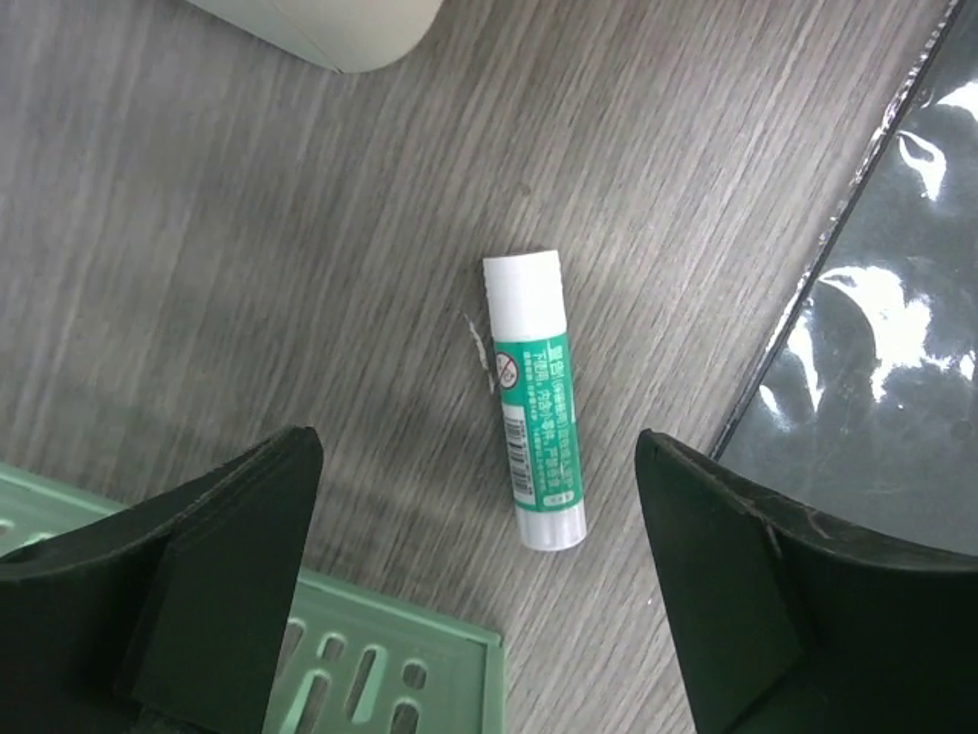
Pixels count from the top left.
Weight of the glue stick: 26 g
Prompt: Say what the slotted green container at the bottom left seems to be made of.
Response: It seems to be made of plastic.

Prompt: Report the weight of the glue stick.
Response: 26 g

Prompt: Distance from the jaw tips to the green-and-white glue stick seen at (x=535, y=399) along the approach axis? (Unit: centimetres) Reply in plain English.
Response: 1cm more.

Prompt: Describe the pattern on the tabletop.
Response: Grey streaky wood grain

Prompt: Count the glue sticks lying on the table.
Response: There is one glue stick.

